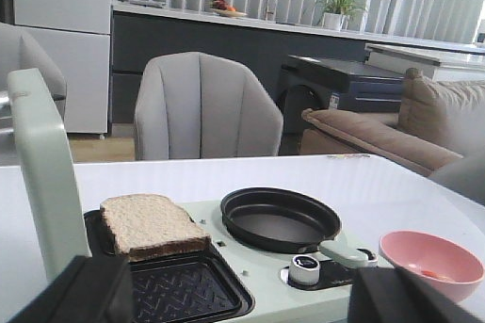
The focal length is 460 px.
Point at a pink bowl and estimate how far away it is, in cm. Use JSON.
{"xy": [431, 261], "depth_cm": 67.0}
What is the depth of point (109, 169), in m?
0.892
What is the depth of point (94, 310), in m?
0.088
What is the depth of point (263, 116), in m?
1.493
